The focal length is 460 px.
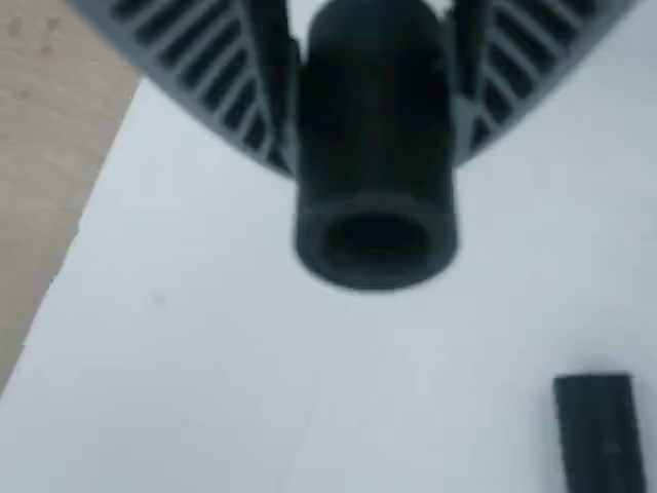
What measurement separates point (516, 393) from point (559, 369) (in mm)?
31

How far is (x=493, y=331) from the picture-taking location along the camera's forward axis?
27.0 cm

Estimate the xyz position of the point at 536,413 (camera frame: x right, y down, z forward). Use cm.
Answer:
(11.7, 9.9, 27.7)

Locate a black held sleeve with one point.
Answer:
[374, 206]

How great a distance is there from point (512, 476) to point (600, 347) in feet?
0.31

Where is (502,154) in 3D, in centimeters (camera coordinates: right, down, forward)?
(9.3, -5.3, 26.7)

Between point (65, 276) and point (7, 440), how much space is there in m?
0.09

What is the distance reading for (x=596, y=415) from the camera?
23.5 centimetres

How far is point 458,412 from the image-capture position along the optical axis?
268 mm

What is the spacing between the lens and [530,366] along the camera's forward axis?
0.902 ft

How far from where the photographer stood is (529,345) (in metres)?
0.27

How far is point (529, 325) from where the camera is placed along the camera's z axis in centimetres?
27.3

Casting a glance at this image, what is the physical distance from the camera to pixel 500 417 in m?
0.27

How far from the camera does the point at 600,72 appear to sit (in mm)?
273

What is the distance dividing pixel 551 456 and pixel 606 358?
0.222ft
